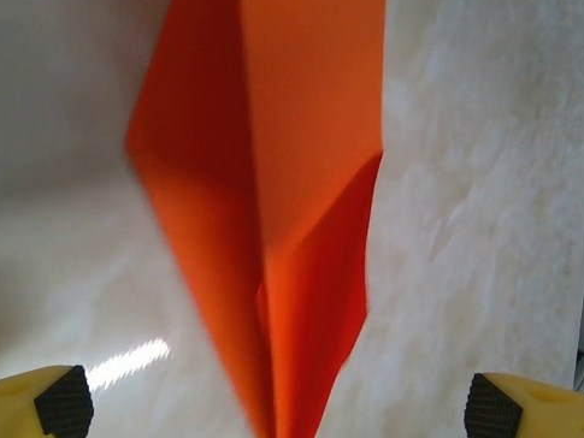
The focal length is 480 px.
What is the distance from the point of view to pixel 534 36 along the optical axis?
294mm

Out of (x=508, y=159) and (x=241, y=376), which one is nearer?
(x=241, y=376)

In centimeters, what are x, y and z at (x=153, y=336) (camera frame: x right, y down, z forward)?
(-3.8, 3.2, 12.7)

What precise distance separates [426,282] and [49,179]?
0.611 feet

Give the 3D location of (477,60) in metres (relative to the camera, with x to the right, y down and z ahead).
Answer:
(0.094, -0.080, 0.243)

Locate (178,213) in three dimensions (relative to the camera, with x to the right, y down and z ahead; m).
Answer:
(-0.030, -0.001, 0.126)

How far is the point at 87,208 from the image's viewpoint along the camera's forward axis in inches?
4.30

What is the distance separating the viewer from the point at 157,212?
0.12 meters

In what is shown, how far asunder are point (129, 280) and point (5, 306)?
2.9cm

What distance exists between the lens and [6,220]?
0.10 metres

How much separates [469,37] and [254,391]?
192 mm

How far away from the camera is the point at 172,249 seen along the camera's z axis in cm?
12.7

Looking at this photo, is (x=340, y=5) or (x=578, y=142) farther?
(x=578, y=142)

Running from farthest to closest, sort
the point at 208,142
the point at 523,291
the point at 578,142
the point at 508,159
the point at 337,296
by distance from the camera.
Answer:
the point at 578,142, the point at 523,291, the point at 508,159, the point at 337,296, the point at 208,142

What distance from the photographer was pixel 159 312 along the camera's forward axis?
0.419 feet

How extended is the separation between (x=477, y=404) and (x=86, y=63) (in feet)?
0.36

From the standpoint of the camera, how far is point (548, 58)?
0.32m

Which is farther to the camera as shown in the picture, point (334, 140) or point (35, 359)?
point (334, 140)

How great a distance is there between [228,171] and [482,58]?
17.6cm

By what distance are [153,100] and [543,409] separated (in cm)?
10.3

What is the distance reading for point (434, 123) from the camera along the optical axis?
220 millimetres

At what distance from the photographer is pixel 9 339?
0.10 meters

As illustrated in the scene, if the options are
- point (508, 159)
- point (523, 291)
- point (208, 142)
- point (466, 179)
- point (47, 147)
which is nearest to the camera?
point (47, 147)
